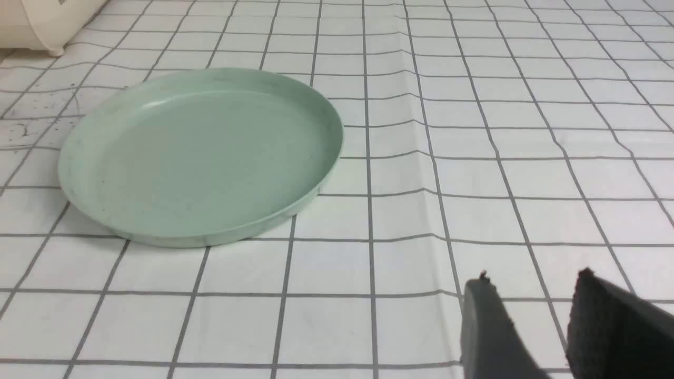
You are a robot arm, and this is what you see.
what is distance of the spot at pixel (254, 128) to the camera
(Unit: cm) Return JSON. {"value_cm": 35.7}
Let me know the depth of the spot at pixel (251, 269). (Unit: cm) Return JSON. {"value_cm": 26.5}
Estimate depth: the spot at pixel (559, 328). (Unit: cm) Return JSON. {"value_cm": 23.7}
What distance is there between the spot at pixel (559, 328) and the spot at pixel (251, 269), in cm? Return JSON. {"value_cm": 16.2}
